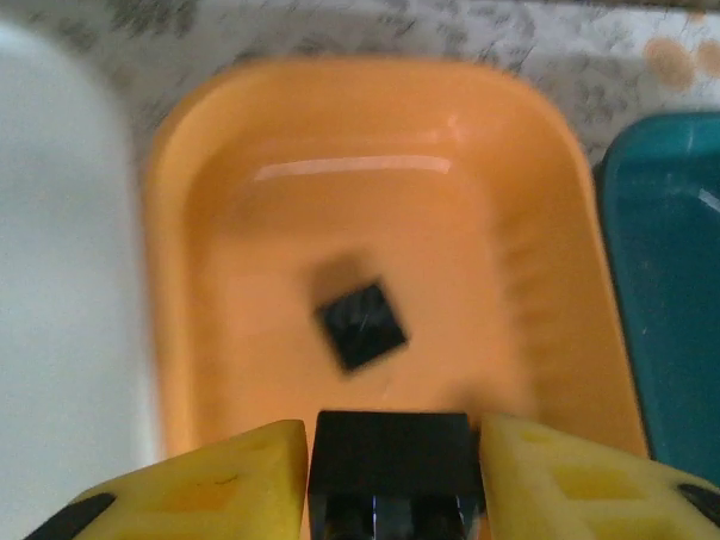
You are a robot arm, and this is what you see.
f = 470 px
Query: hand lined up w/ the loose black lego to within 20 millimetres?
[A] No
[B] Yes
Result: A
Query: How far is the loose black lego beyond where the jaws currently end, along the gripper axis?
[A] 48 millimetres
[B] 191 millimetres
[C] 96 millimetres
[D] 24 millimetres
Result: C
